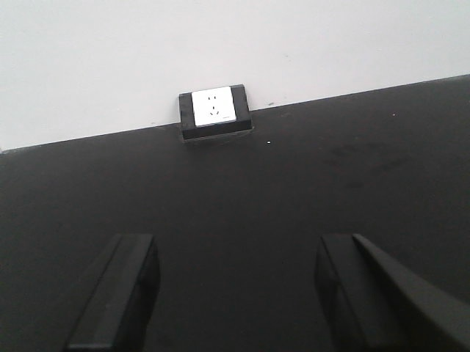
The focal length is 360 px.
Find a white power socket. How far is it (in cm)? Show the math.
Location: (213, 104)
Opposite edges: (193, 109), (233, 103)
Span in the image = sqrt((233 - 193)^2 + (109 - 103)^2) = 40 px
Actual span: about 8.5 cm
Depth = focal length * actual span / span in the image = 360 * 8.5 / 40 = 76.5 cm
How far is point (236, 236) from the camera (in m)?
0.511
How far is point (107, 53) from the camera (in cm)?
73.3
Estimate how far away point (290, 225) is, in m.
0.515
